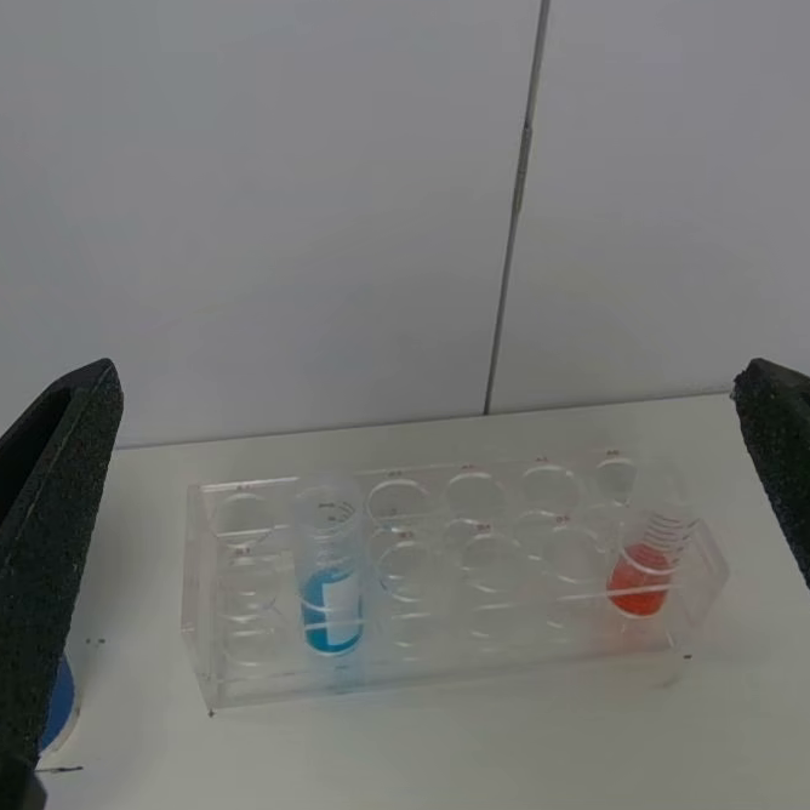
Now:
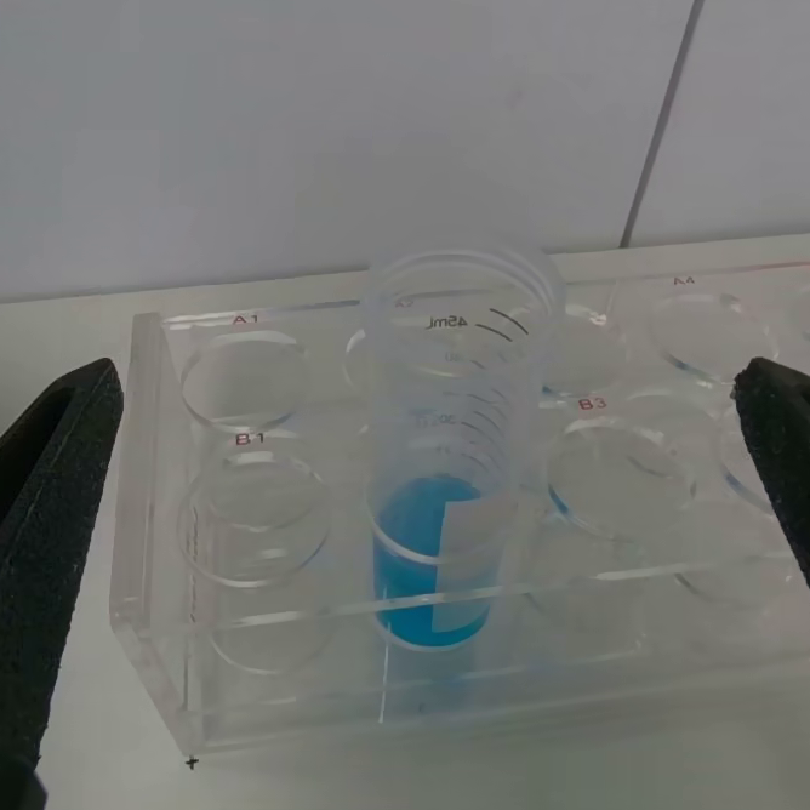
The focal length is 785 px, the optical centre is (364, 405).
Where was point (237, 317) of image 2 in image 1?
[238, 485]
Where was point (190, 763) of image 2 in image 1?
[210, 714]
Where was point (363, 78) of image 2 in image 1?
[313, 332]
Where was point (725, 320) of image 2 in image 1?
[486, 487]
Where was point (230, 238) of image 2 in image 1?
[238, 411]
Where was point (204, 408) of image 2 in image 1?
[221, 533]
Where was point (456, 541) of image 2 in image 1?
[332, 600]
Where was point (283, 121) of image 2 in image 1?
[268, 353]
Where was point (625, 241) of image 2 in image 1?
[486, 410]
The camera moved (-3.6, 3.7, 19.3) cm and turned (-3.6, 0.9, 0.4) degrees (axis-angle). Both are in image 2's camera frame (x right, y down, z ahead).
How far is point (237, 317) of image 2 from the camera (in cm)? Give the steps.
Same point in image 1: (238, 485)
Lens distortion: small
Corrected for the turn = (238, 485) rotated by (3.6, -0.9, -0.4) degrees = (226, 436)
Parallax in y = 436 - 317 = 119 px
Pixels from centre = 436 - 405 = 31 px
Depth = (focal length * move down - pixels from centre * move ahead) / parallax = (785 * 3.7 - 31 * 19.3) / 119 = (2904.5 - 598.3) / 119 = 2306.2 / 119 = 19.4 cm
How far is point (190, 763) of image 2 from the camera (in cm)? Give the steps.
Same point in image 1: (210, 714)
Lens distortion: small
Corrected for the turn = (210, 714) rotated by (3.6, -0.9, -0.4) degrees = (203, 660)
Parallax in y = 660 - 763 = -103 px
Pixels from centre = 660 - 405 = 255 px
Depth = (focal length * move down - pixels from centre * move ahead) / parallax = (785 * 3.7 - 255 * 19.3) / (-103) = (2904.5 - 4921.5) / (-103) = -2017 / (-103) = 19.6 cm
